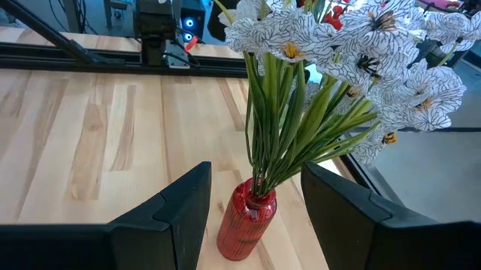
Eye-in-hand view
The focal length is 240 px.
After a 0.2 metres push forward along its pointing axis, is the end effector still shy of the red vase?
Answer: no
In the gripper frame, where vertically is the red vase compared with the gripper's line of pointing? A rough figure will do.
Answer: down: 0.11 metres
